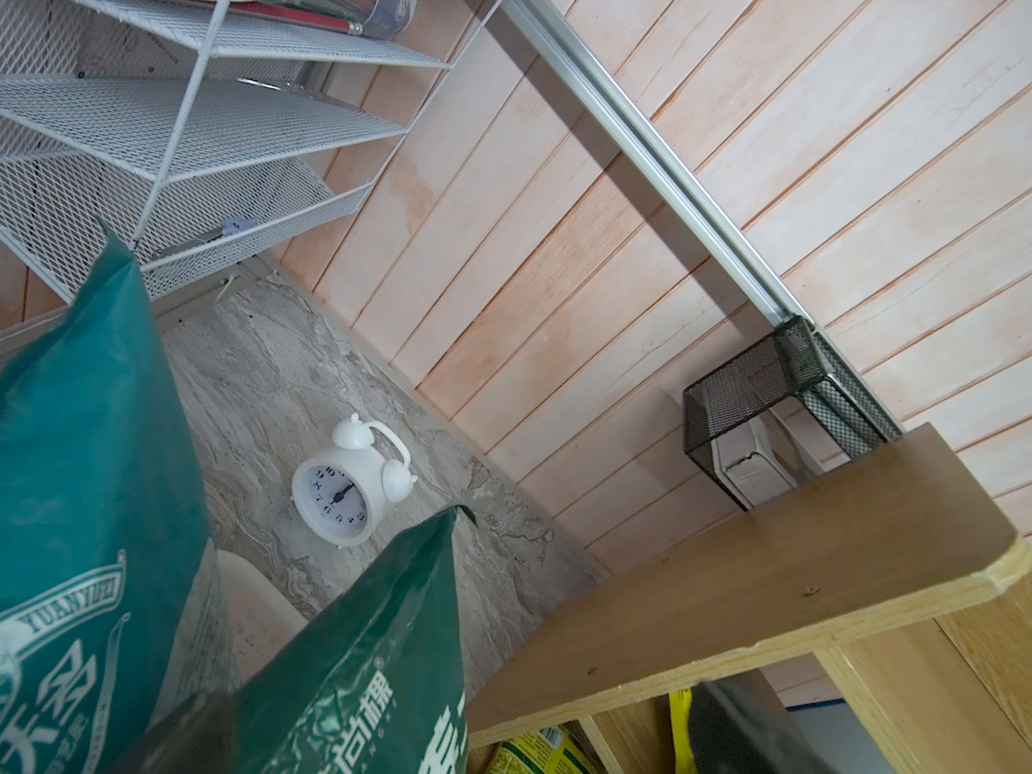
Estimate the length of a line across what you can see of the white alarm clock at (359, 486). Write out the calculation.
Real size ~ 7.5 cm
Opposite edges: (320, 450), (387, 513)
Size in the image = sqrt((387 - 320)**2 + (513 - 450)**2) = 92 px
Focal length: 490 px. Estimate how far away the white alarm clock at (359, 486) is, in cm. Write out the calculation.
Depth = focal length * real size / size in the image = 490 * 7.5 / 92 = 39.9 cm
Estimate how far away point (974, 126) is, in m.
0.409
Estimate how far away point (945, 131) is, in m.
0.415
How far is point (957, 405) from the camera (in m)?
0.513
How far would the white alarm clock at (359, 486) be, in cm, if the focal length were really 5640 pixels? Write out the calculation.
Depth = focal length * real size / size in the image = 5640 * 7.5 / 92 = 459.8 cm
